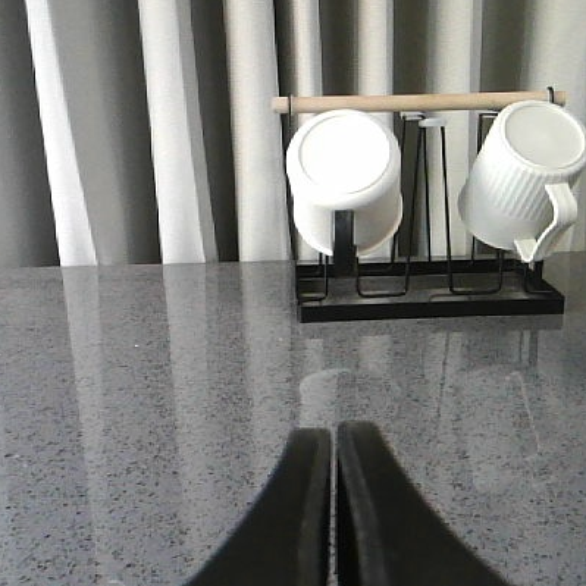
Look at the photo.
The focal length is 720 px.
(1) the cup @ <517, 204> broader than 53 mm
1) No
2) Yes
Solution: 2
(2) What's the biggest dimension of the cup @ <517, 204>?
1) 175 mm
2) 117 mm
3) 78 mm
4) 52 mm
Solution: 2
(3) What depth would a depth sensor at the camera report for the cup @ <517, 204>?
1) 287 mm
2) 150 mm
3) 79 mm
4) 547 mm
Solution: 4
